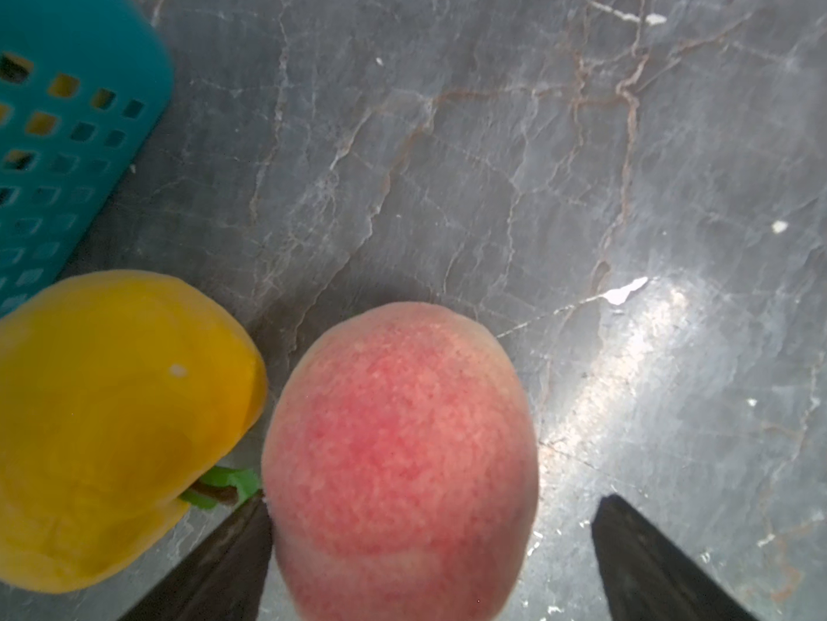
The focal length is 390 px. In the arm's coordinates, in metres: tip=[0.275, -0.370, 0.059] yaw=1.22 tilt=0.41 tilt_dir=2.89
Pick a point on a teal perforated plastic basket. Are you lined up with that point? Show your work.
Teal perforated plastic basket: pixel (24, 67)
Where the gripper would land: (432, 513)
Offset right in the picture ≈ -0.087 m
Offset up in the picture ≈ 0.096 m
Picture right, in the arm's axes = (cos(yaw), sin(yaw)) = (cos(1.22), sin(1.22)) = (0.344, 0.939)
Picture up, in the arm's axes = (-sin(yaw), cos(yaw)) = (-0.939, 0.344)
Move = offset right × picture right + offset up × picture up = -0.087 × (0.344, 0.939) + 0.096 × (-0.939, 0.344) = (-0.120, -0.049) m
Target = tip + move = (0.275, -0.370) + (-0.120, -0.049) = (0.155, -0.419) m
Distance to move = √((-0.120)² + (-0.049)²) = 0.130 m
Lined up (within 0.02 m)? 0.130 ≥ 0.02, so no
